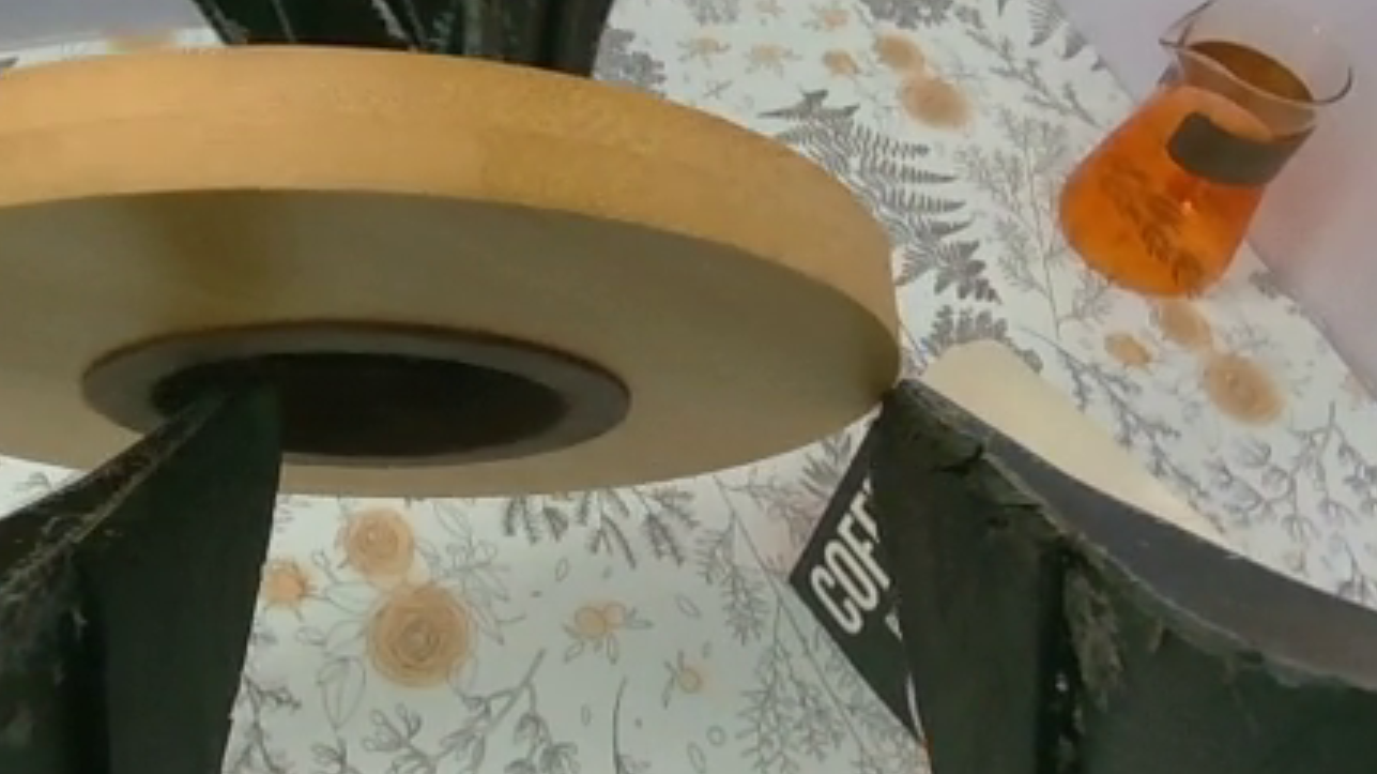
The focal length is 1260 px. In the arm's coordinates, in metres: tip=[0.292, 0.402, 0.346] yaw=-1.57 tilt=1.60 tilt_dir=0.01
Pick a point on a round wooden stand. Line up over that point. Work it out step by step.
Round wooden stand: pixel (499, 277)
Going straight down, the gripper lands at: (570, 413)
Offset right in the picture: about -0.013 m
Offset up in the picture: about -0.014 m (as if seen from straight overhead; perspective puts the point's pixel above the landing spot)
Picture right, in the arm's axes = (cos(yaw), sin(yaw)) = (cos(-1.57), sin(-1.57)) = (0.001, -1.000)
Picture up, in the arm's axes = (-sin(yaw), cos(yaw)) = (1.000, 0.001)
Move = offset right * picture right + offset up * picture up = -0.013 * (0.001, -1.000) + (-0.014) * (1.000, 0.001) = (-0.014, 0.013) m
Goal = tip + move = (0.292, 0.402) + (-0.014, 0.013) = (0.278, 0.415) m
Length of the move = sqrt((-0.014)^2 + 0.013^2) = 0.019 m
Already lined up (within 0.02 m)? 0.019 < 0.02, so yes
